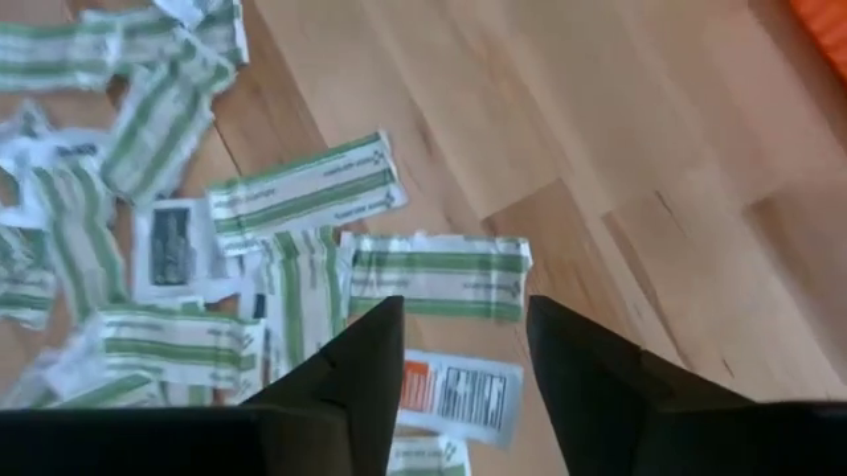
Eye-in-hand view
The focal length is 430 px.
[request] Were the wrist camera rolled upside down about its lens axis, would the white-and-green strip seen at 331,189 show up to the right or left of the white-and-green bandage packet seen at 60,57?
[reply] Left
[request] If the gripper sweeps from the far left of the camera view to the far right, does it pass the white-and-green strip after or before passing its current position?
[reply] Before
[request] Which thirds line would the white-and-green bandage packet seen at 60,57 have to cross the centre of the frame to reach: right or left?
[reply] Right
